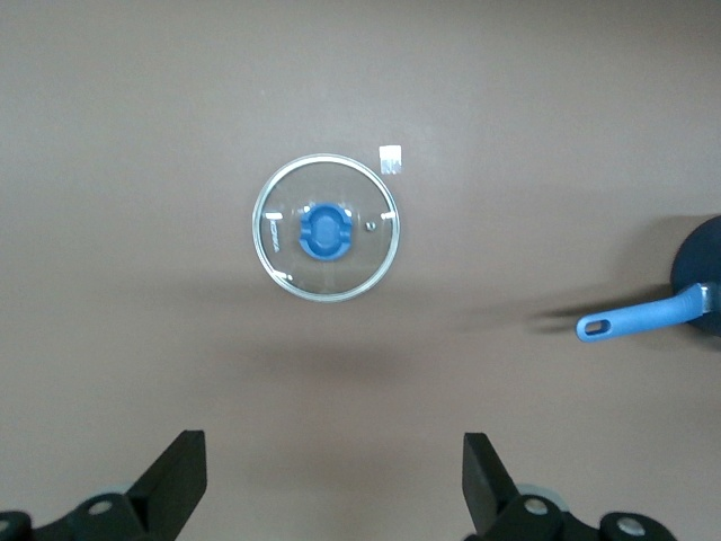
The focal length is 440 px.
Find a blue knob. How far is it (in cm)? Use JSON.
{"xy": [327, 225], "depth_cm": 49.7}
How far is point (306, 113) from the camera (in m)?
0.490
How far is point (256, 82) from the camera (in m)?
0.481
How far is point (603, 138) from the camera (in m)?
0.515
